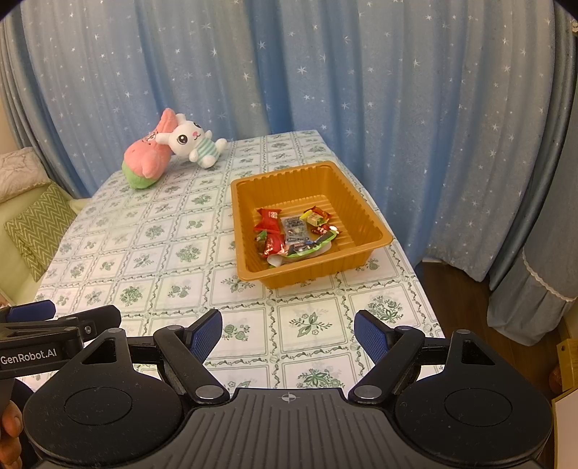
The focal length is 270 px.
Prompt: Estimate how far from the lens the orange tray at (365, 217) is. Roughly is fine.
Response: It's about 16 inches away.

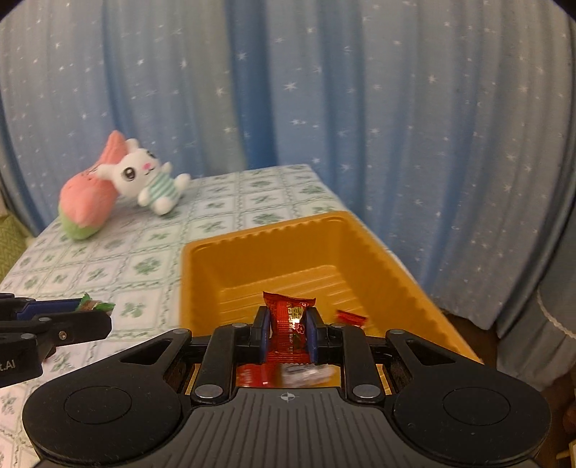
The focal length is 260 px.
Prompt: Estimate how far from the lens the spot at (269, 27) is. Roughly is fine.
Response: It's about 20 inches away.

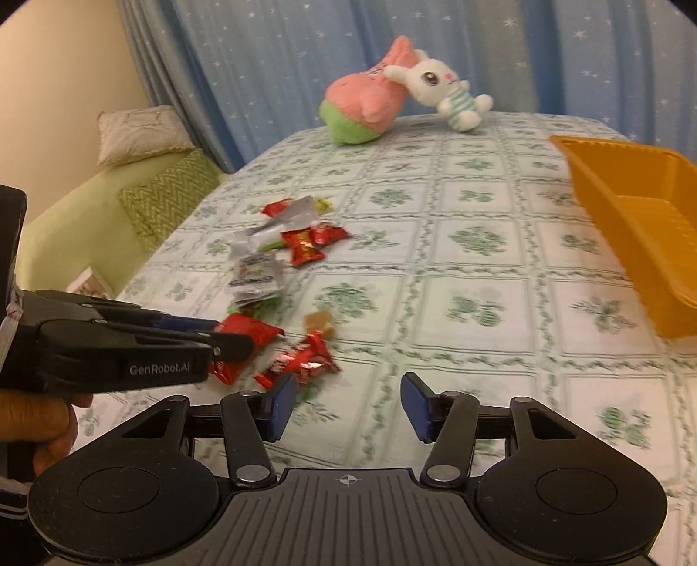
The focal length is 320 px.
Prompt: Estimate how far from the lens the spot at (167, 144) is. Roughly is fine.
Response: It's about 43 inches away.

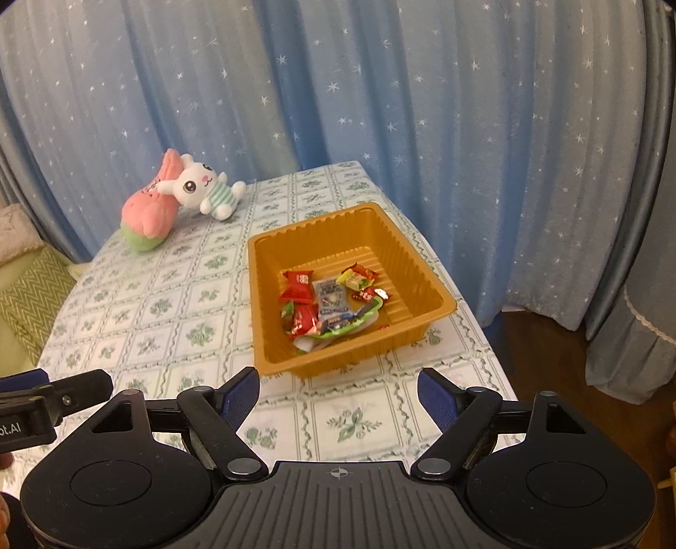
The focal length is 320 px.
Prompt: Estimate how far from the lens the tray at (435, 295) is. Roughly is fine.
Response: It's about 13 inches away.

